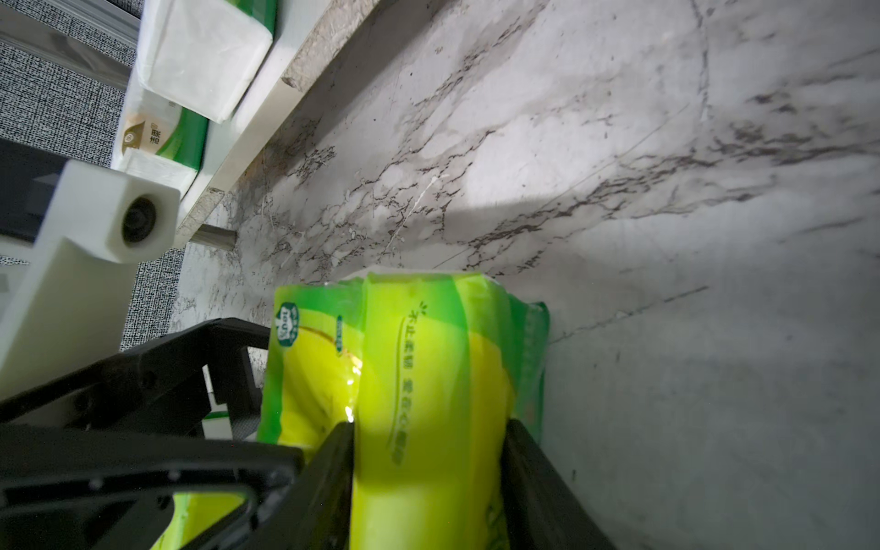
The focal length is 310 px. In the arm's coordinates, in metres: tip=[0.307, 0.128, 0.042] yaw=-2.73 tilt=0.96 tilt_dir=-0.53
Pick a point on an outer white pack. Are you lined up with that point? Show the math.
Outer white pack: at (203, 41)
Where the gripper would land if lowered straight down: (430, 442)
Offset right in the picture ≈ -0.126 m
Offset up in the picture ≈ 0.190 m
Picture right, in the arm's axes = (cos(yaw), sin(yaw)) = (cos(-2.73), sin(-2.73)) = (-0.916, -0.400)
Picture up, in the arm's axes = (-sin(yaw), cos(yaw)) = (0.400, -0.916)
Move = offset right × picture right + offset up × picture up = -0.126 × (-0.916, -0.400) + 0.190 × (0.400, -0.916) = (0.191, -0.124) m
Goal = tip + move = (0.307, 0.128) + (0.191, -0.124) = (0.498, 0.004) m
Length of the move = √(0.191² + (-0.124)²) = 0.228 m
Lined up (within 0.02 m)? 0.228 ≥ 0.02, so no
